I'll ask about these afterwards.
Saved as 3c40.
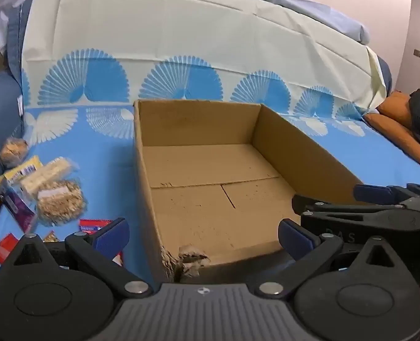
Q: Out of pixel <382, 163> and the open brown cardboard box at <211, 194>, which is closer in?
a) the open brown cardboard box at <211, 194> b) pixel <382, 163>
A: a
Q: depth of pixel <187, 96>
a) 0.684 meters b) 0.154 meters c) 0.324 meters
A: a
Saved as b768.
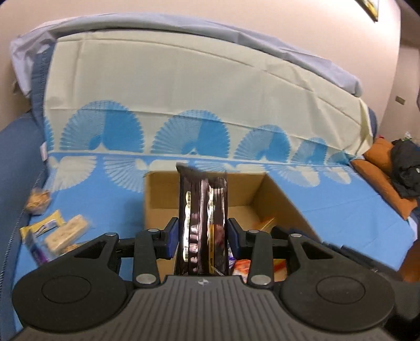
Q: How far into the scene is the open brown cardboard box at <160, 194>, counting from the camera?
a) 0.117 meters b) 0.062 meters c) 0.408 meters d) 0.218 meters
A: c
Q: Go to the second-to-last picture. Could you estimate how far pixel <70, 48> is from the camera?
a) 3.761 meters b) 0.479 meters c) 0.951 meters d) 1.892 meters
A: b
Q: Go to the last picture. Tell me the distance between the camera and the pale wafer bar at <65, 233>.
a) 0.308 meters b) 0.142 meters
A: a
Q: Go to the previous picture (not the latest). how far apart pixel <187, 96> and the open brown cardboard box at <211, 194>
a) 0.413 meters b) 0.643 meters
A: a
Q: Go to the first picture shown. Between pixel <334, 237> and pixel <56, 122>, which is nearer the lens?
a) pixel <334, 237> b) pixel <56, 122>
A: a
